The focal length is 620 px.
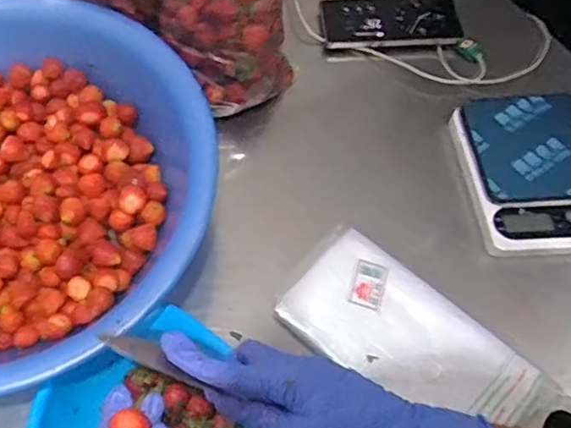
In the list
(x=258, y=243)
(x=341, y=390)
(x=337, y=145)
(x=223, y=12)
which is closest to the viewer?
(x=341, y=390)

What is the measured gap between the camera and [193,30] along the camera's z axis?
0.606 metres

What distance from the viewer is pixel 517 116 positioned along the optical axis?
2.367ft

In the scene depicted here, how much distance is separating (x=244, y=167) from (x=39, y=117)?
0.782ft

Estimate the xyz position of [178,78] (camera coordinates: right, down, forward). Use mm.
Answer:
(-107, -135, 596)

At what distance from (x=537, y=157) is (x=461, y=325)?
20.7cm

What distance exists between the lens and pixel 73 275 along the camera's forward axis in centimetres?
55.5

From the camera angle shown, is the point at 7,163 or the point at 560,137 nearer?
the point at 7,163

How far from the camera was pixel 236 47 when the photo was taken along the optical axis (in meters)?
0.618

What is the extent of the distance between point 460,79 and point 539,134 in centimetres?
11.0

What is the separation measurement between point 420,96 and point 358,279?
0.256 metres

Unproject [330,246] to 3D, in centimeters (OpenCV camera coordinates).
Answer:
(4.1, 3.1, 63.3)

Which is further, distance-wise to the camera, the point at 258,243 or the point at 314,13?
the point at 314,13

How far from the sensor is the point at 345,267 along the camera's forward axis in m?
0.626

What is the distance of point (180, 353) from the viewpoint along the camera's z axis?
383 mm

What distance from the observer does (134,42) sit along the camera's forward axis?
0.602m

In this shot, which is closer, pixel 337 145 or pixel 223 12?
pixel 223 12

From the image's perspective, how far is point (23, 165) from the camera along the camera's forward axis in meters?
0.618

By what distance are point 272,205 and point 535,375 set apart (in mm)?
288

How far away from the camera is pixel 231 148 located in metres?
0.716

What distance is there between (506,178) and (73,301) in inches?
17.97

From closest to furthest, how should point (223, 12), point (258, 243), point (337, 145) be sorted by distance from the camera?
1. point (223, 12)
2. point (258, 243)
3. point (337, 145)

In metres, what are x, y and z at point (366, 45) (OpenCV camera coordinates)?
(0.097, -0.210, 0.781)
